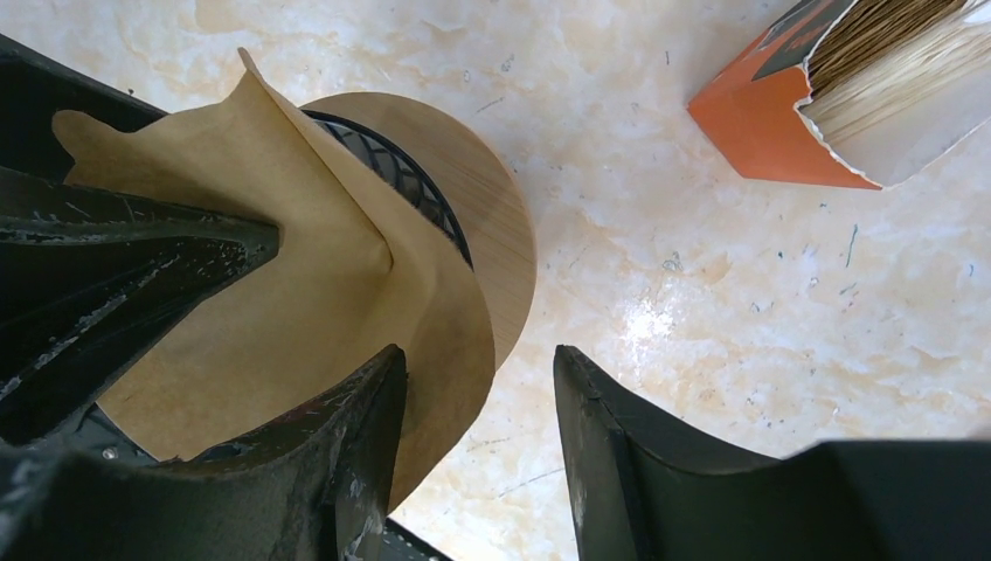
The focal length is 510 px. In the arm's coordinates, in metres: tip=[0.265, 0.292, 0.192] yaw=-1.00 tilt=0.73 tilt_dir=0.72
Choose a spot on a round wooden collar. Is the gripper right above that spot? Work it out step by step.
Round wooden collar: pixel (465, 170)
Where the gripper would land: (482, 353)
Gap right in the picture ~ -0.010 m
Gap up in the picture ~ 0.055 m
Picture right, in the arm's axes = (cos(yaw), sin(yaw)) = (cos(-1.00), sin(-1.00)) = (0.540, -0.841)
Picture up, in the arm's axes = (-sin(yaw), cos(yaw)) = (0.841, 0.540)
Move = gap right * picture right + gap up * picture up = -0.010 * (0.540, -0.841) + 0.055 * (0.841, 0.540) = (0.041, 0.038) m
Target = tip + move = (0.265, 0.292) + (0.041, 0.038) = (0.306, 0.330) m
Distance to move = sqrt(0.041**2 + 0.038**2) = 0.056 m
Lined up (within 0.02 m)? 0.056 >= 0.02, so no
